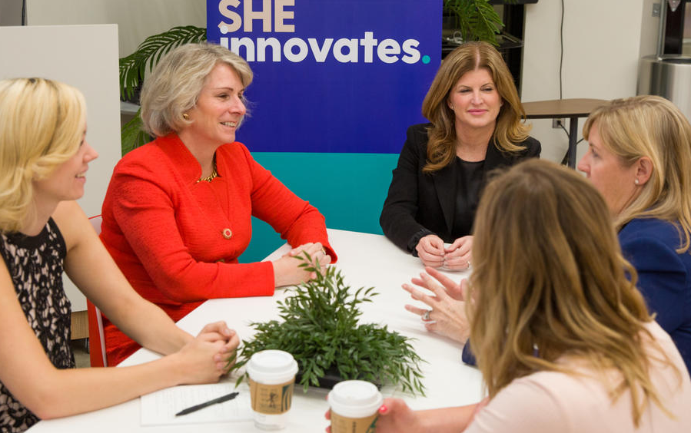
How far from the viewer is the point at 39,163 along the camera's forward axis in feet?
5.38

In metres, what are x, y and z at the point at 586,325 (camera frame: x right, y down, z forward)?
(0.32, 0.15, 1.15)

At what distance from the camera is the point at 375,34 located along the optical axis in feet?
11.7

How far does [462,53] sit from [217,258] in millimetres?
1184

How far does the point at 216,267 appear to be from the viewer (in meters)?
2.24

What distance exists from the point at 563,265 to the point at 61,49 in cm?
269

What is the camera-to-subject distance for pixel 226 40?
3.49 meters

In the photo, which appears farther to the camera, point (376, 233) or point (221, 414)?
point (376, 233)

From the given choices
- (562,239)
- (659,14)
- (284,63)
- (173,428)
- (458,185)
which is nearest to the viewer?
(562,239)

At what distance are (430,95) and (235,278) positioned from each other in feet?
3.81

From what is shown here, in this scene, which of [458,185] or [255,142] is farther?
[255,142]

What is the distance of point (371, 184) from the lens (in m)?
3.68

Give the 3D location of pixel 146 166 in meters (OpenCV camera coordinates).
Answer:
(-0.54, -0.14, 2.31)

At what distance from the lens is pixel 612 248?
3.85 ft

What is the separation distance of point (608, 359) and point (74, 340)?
10.2ft

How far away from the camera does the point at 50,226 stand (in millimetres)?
1873

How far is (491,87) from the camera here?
9.76 ft

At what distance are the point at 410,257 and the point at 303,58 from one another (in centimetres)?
129

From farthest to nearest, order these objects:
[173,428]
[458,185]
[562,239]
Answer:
[458,185] → [173,428] → [562,239]

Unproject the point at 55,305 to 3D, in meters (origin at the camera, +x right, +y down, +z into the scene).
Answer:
(-0.64, 0.20, 1.88)

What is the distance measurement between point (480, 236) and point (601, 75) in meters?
5.35

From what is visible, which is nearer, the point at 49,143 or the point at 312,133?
the point at 49,143

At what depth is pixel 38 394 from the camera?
1531 millimetres
